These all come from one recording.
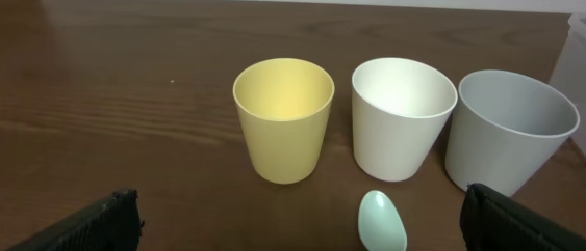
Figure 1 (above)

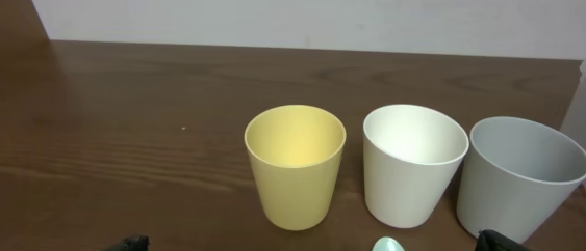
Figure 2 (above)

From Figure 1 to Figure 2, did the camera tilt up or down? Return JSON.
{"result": "up"}
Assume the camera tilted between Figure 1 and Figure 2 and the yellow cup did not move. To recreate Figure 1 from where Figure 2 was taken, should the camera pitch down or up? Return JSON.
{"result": "down"}
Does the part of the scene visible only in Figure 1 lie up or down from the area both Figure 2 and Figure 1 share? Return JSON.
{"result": "down"}
